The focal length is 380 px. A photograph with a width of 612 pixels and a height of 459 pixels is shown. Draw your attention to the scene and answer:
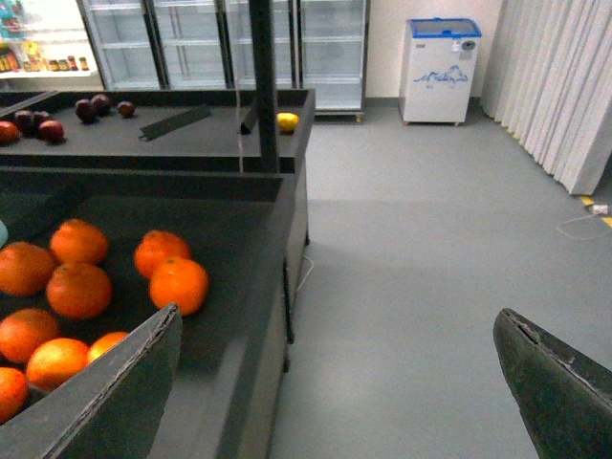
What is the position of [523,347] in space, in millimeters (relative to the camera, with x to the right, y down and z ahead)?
(50, 26, 87)

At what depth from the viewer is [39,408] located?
0.210 ft

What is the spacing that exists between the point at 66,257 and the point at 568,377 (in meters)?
0.789

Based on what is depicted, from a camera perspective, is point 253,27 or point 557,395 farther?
point 253,27

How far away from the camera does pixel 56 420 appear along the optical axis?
0.202 ft

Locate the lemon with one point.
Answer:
(288, 120)

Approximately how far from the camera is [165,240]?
688 millimetres

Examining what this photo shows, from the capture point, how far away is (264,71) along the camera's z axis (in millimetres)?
856

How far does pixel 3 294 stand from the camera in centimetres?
68.2

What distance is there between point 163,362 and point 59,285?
62.8cm

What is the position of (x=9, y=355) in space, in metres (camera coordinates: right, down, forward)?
(-0.413, 0.168, 0.524)

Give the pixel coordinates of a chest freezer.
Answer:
[440,67]

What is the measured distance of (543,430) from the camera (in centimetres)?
8.2

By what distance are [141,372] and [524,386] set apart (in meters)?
0.085

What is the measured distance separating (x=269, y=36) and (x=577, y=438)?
2.947 feet

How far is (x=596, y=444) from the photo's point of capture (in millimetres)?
69

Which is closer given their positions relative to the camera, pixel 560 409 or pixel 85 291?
pixel 560 409

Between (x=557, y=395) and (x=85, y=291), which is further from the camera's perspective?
(x=85, y=291)

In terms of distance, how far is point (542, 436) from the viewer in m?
0.082
